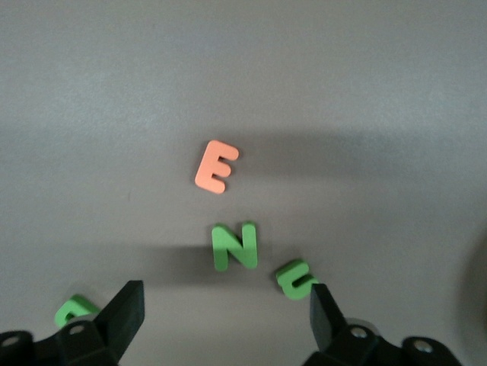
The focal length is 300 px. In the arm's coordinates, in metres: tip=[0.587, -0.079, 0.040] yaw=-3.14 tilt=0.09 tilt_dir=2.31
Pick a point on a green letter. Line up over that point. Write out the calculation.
Green letter: pixel (225, 242)
Going straight down, the gripper lands at: (227, 267)
Error right in the image ≈ -0.001 m
Error up in the image ≈ 0.019 m
Image right, in the arm's axes = (cos(yaw), sin(yaw)) = (cos(-3.14), sin(-3.14)) = (-1.000, -0.002)
Image up, in the arm's axes = (-sin(yaw), cos(yaw)) = (0.002, -1.000)
Move = error right · image right + error up · image up = -0.001 · (-1.000, -0.002) + 0.019 · (0.002, -1.000) = (0.001, -0.019) m
Target = tip + move = (0.587, -0.079) + (0.001, -0.019) = (0.588, -0.098) m
Length of the move = √(0.001² + (-0.019)²) = 0.019 m
Lined up already (within 0.02 m)? 0.019 < 0.02, so yes
